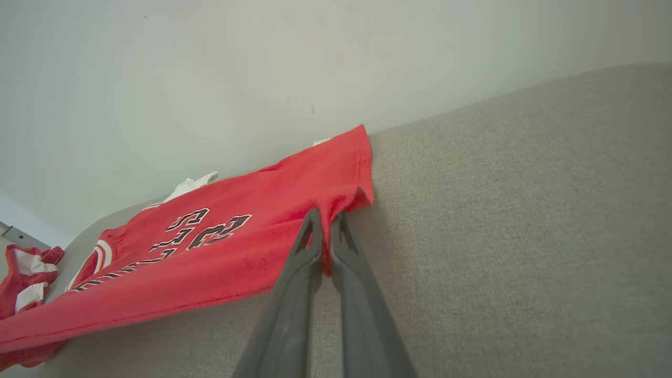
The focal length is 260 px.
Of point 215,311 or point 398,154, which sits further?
point 398,154

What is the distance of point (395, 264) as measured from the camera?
0.581 ft

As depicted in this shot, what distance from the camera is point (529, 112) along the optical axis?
23.1 centimetres

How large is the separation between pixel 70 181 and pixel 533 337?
96.0cm

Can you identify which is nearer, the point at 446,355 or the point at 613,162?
the point at 446,355

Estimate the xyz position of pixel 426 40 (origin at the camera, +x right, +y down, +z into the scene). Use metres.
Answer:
(0.128, -0.208, 0.363)

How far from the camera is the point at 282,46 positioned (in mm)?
381

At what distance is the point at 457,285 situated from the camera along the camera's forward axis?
0.156 meters

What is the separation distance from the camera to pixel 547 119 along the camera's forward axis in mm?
218

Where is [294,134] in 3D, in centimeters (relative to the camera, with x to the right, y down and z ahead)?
(-8.0, -10.1, 49.7)

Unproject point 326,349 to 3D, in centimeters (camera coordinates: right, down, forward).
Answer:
(-0.6, 10.0, 15.6)

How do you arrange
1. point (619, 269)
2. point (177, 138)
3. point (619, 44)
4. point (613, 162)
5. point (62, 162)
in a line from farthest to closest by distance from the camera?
point (62, 162), point (177, 138), point (619, 44), point (613, 162), point (619, 269)

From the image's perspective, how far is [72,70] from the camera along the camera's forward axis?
0.424 metres

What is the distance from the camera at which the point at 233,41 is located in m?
0.378

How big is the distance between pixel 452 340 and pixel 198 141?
0.546 meters

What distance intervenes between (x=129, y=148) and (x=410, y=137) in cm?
60.3

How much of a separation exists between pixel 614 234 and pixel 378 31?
0.342 meters

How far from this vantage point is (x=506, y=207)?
177mm

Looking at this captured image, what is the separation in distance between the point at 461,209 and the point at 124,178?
2.491ft

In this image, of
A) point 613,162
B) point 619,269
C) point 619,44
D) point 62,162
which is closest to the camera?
point 619,269

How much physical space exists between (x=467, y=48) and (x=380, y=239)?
0.332 meters

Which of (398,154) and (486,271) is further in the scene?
(398,154)

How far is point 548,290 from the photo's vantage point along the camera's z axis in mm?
139
